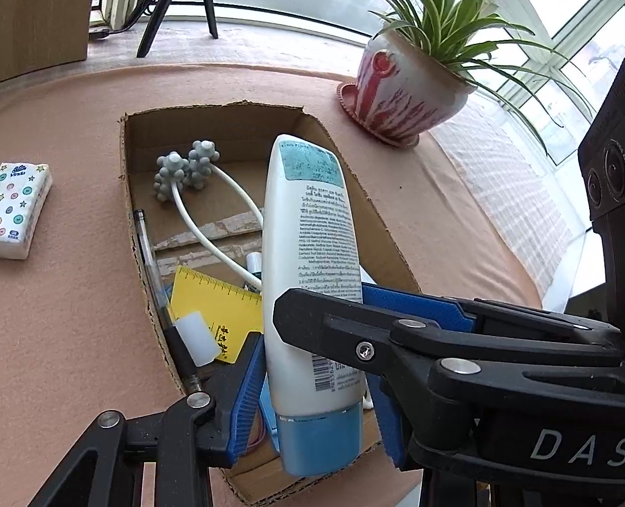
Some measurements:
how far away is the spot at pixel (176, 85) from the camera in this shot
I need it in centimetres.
The spot at pixel (176, 85) lies at roughly 31.3 cm from the camera.

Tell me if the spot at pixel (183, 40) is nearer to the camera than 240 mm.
no

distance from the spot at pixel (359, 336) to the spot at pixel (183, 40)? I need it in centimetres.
The direct distance between the spot at pixel (359, 336) and the spot at pixel (183, 40) works out to 51.0 cm.

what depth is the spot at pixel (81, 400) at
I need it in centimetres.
From the viewpoint of this photo, the spot at pixel (81, 400) is 14.6 cm away.

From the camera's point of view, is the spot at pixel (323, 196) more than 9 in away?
no

